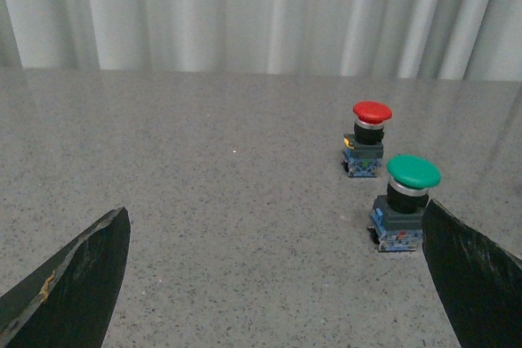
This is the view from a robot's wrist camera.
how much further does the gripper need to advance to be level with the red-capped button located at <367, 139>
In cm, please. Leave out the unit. 23.9
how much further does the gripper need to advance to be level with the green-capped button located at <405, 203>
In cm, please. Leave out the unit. 13.1
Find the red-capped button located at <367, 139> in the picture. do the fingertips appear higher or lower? lower
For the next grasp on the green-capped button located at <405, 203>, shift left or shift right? right
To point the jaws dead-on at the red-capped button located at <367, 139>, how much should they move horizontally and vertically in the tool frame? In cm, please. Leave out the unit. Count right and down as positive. (12.6, 11.1)
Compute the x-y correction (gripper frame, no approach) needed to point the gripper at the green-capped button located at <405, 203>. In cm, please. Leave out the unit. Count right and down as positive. (11.9, 10.5)
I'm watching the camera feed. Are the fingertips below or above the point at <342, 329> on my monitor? above
